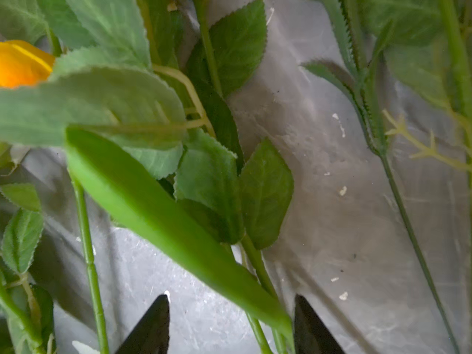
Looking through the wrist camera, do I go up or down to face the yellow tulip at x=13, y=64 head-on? Shift up, then it points at the yellow tulip at x=13, y=64.
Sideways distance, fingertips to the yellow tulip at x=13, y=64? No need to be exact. Something like 9 cm to the left.
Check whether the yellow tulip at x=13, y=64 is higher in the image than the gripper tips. Yes.
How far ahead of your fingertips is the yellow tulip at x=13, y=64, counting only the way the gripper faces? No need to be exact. 4 cm more.
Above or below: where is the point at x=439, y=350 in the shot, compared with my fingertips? The point at x=439, y=350 appears below the fingertips in the shot.
